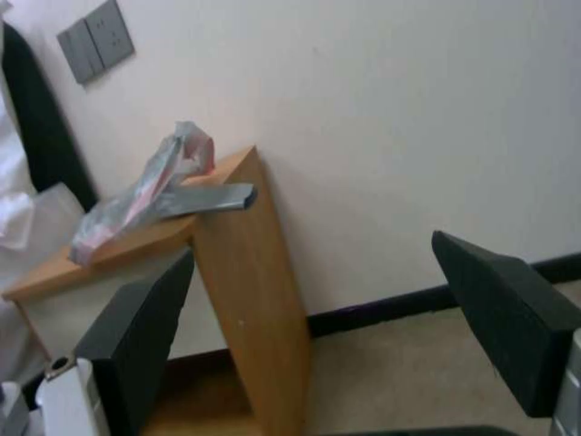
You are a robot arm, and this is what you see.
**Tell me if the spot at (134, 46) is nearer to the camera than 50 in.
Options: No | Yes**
Yes

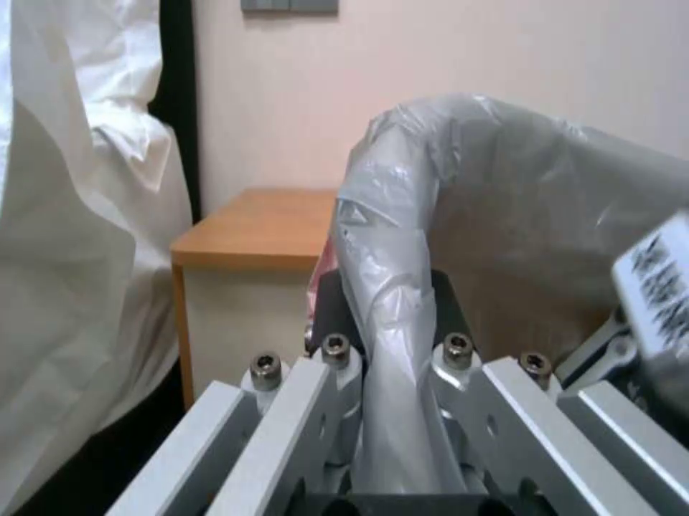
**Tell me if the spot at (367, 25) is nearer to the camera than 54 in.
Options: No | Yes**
Yes

